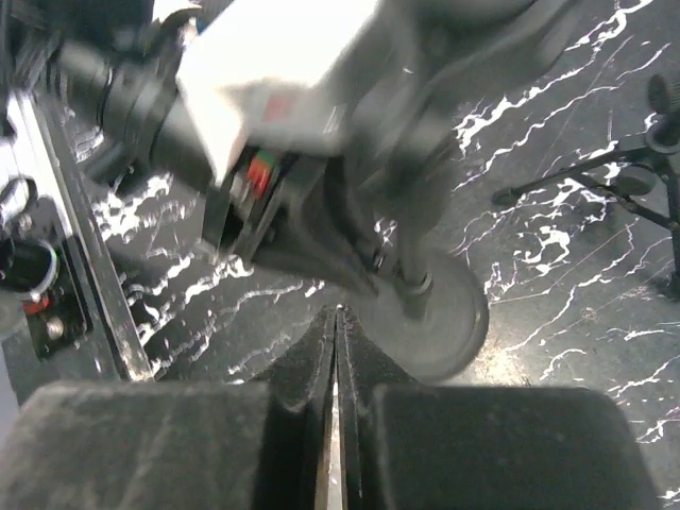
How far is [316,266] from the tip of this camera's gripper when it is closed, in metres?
0.075

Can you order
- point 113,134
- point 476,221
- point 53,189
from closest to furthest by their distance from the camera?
point 113,134, point 476,221, point 53,189

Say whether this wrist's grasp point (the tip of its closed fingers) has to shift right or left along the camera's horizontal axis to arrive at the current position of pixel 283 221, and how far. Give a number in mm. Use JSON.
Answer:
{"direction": "left", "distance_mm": 24}

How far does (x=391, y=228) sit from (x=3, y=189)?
511mm

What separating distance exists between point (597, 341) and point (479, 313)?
0.090 metres

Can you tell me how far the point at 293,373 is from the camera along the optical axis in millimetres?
86

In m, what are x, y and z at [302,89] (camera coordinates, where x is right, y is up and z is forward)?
(-0.010, 0.045, 0.110)

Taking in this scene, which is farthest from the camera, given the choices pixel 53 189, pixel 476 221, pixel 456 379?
pixel 53 189

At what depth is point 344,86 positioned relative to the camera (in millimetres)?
110

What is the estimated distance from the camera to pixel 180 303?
42.4cm

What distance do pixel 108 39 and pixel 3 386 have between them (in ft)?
1.525

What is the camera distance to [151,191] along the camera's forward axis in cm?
47.3

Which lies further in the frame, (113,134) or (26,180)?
(26,180)

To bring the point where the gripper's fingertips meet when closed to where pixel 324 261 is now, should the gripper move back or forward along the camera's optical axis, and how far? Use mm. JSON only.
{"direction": "forward", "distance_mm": 63}

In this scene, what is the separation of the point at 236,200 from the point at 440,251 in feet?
0.806

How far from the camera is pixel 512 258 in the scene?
0.353 m

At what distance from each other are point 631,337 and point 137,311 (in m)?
0.452

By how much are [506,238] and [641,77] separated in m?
0.191

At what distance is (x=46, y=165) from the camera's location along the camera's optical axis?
534 millimetres

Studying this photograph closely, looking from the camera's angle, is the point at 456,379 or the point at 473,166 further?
the point at 473,166

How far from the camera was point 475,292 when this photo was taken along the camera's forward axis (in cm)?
35.2

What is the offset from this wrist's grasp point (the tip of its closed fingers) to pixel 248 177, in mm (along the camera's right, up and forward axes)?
(-33, 50, 5)

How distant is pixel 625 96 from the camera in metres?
0.366

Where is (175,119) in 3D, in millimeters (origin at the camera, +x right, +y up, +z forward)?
(-68, 58, 172)

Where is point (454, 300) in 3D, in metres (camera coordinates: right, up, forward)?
(0.096, -0.035, 0.352)

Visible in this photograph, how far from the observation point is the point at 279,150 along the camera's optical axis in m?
0.153

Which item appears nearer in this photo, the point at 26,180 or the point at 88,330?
the point at 88,330
